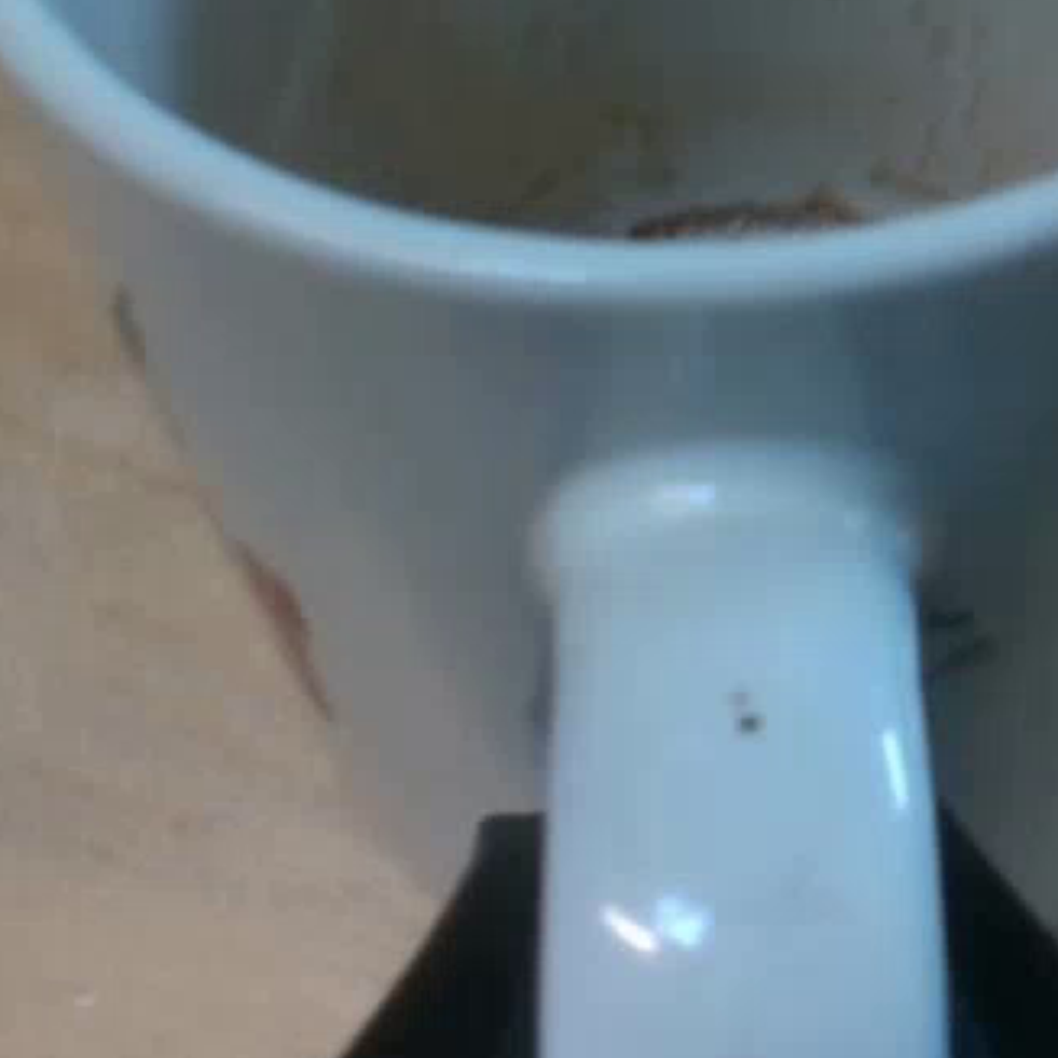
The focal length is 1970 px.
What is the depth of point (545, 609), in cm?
10.7
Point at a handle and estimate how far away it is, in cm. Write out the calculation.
Pixel: (745, 1049)
Opposite edges: (548, 841), (933, 841)
Apparent size = 933 - 548 = 385 px
Actual size ~ 1.6 cm
Depth = focal length * actual size / apparent size = 1970 * 1.6 / 385 = 8.2 cm
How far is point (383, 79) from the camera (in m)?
0.15
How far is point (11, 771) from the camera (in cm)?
17.8
